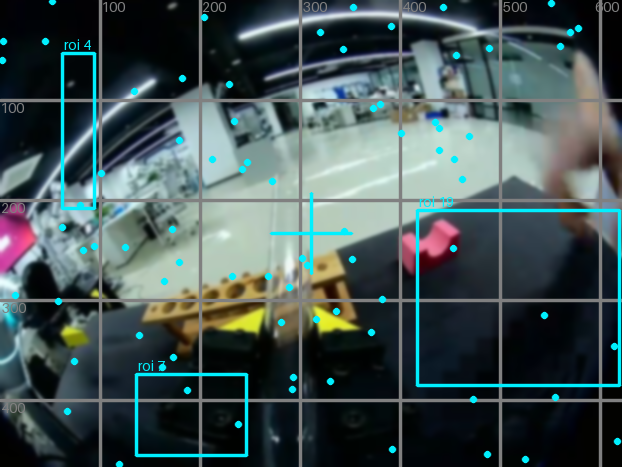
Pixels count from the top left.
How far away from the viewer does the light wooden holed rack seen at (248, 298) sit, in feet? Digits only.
0.6
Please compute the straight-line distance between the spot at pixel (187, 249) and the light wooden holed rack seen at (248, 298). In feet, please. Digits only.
8.7
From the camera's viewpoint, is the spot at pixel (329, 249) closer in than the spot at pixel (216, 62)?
Yes
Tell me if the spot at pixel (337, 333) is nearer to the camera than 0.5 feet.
Yes
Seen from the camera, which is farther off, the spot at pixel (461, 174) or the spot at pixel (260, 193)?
spot at pixel (260, 193)
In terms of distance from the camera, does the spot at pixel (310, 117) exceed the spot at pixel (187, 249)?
Yes
